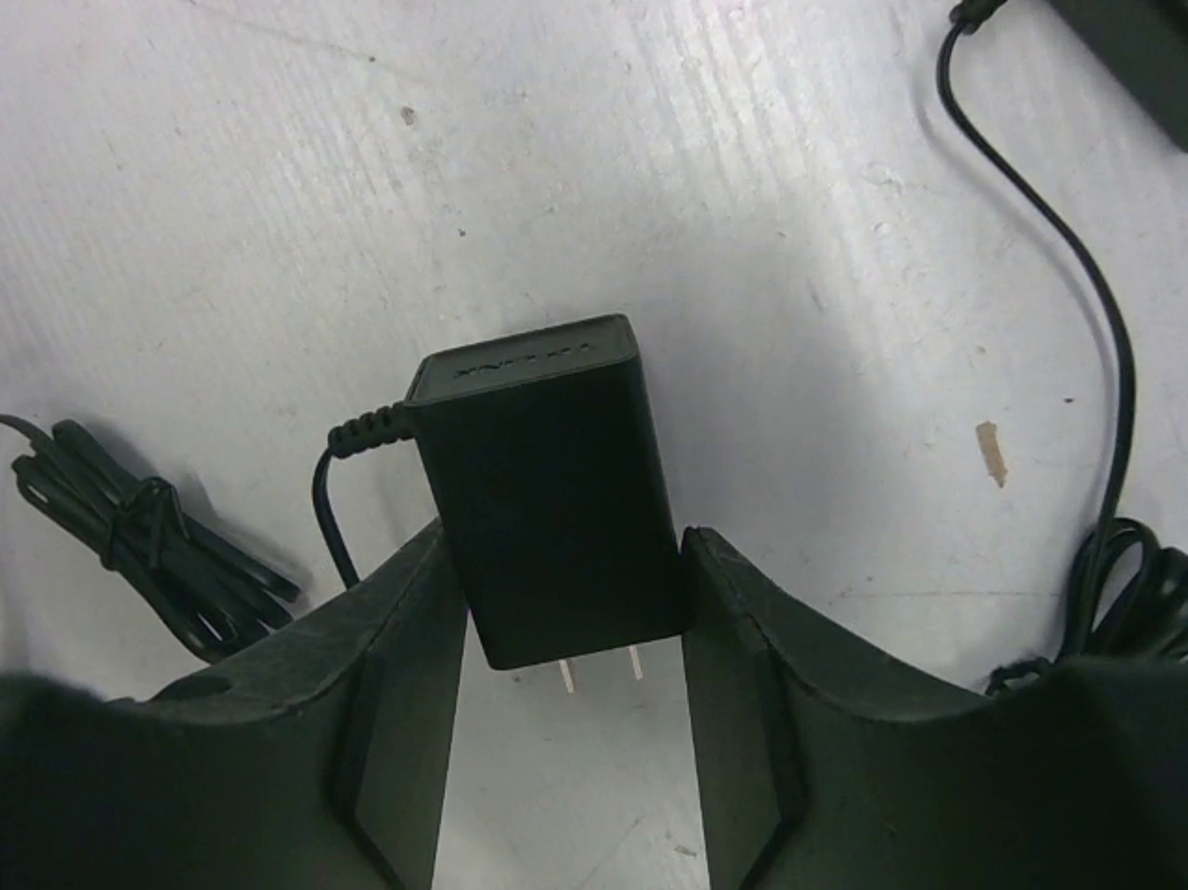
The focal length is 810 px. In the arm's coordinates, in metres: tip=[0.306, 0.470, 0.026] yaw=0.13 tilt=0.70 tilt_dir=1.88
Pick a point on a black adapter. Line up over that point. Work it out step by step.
Black adapter: pixel (522, 414)
Going straight down, the gripper lands at: (573, 540)
Error right in the picture ≈ -0.005 m
Error up in the picture ≈ 0.027 m
Picture right, in the arm's axes = (cos(yaw), sin(yaw)) = (cos(0.13), sin(0.13)) = (0.992, 0.130)
Picture up, in the arm's axes = (-sin(yaw), cos(yaw)) = (-0.130, 0.992)
Move = error right · picture right + error up · picture up = -0.005 · (0.992, 0.130) + 0.027 · (-0.130, 0.992) = (-0.008, 0.026) m
New position = tip + move = (0.306, 0.470) + (-0.008, 0.026) = (0.298, 0.496) m
Length of the move = √((-0.008)² + 0.026²) = 0.027 m
Already lined up (within 0.02 m)? 0.027 ≥ 0.02, so no
